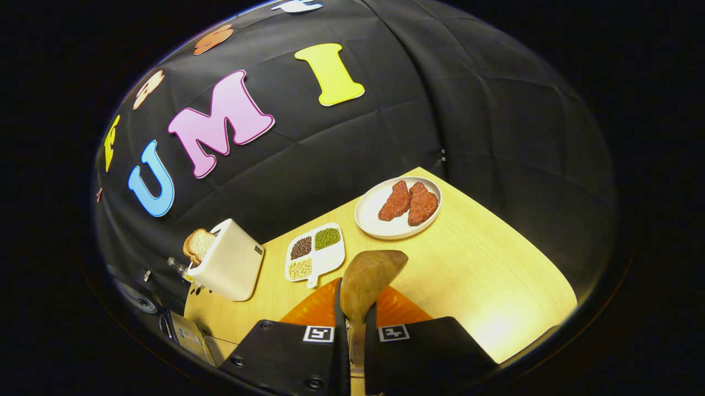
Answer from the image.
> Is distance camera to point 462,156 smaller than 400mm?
no
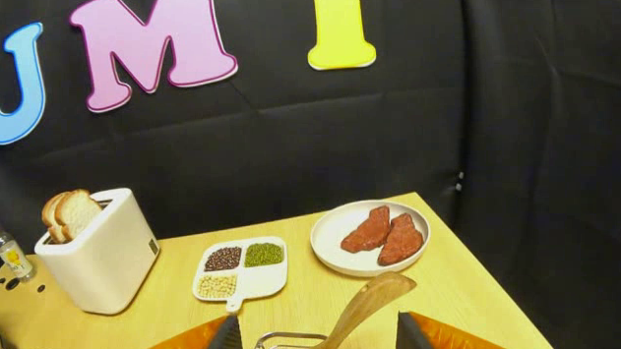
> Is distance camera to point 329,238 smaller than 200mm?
no
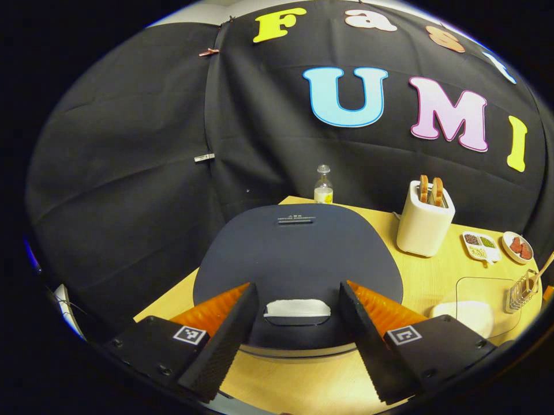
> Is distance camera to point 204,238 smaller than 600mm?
no
